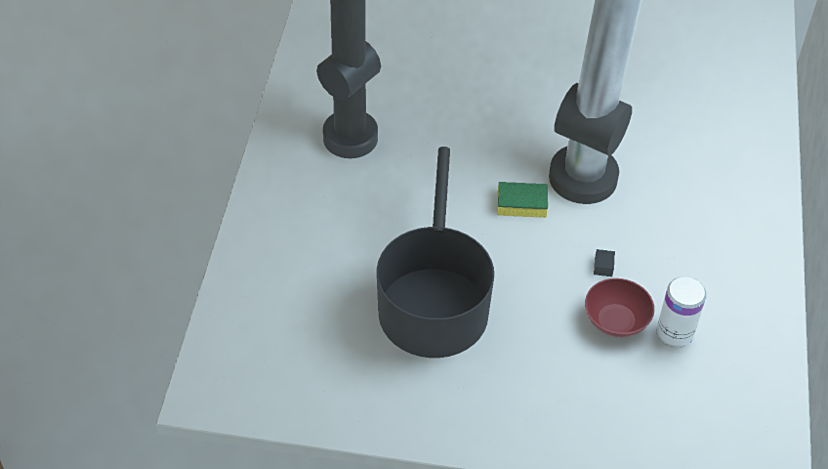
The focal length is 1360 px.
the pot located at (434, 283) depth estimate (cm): 241
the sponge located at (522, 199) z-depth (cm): 251
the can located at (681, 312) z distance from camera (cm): 226
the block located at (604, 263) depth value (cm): 243
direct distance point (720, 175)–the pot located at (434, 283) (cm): 61
